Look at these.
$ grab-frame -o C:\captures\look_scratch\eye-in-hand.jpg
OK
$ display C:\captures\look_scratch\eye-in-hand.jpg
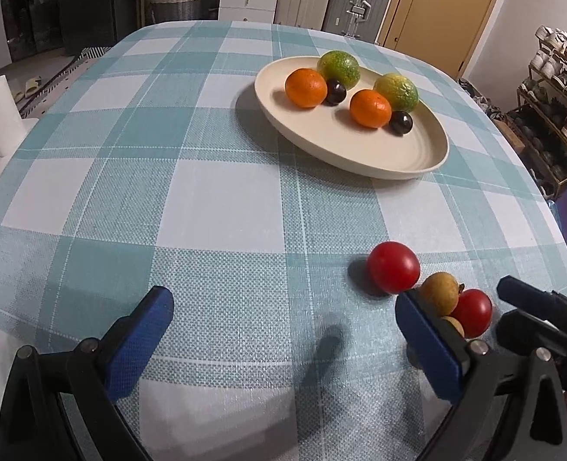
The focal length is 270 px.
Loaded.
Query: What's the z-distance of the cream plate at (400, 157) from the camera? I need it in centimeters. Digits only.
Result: 24.3
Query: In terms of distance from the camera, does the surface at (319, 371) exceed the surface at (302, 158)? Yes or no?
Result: no
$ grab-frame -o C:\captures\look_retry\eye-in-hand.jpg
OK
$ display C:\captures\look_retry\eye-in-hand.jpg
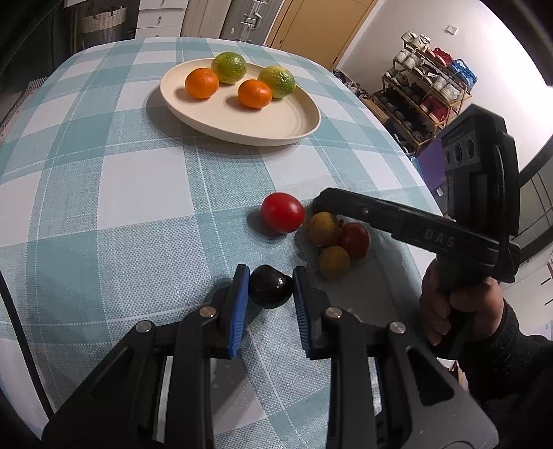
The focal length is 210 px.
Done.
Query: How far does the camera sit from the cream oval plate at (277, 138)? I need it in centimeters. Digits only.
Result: 20.0
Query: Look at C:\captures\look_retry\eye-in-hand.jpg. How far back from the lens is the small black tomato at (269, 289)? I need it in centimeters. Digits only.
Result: 11.9
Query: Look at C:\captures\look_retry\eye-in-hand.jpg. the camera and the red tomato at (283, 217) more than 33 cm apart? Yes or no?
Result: no
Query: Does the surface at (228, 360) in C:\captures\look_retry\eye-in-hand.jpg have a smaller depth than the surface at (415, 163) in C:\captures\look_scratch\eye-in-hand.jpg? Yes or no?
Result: yes
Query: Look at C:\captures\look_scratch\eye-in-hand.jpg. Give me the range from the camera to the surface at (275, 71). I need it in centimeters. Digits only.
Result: 26.4
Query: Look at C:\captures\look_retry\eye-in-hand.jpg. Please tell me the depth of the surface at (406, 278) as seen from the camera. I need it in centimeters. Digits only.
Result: 21.8
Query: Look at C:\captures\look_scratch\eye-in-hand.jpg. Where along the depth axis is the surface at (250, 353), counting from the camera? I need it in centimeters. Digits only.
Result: 13.4
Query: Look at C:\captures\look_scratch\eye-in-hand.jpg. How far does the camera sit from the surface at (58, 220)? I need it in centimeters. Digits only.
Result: 14.9
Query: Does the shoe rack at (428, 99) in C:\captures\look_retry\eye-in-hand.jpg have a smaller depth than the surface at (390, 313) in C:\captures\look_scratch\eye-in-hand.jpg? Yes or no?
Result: no
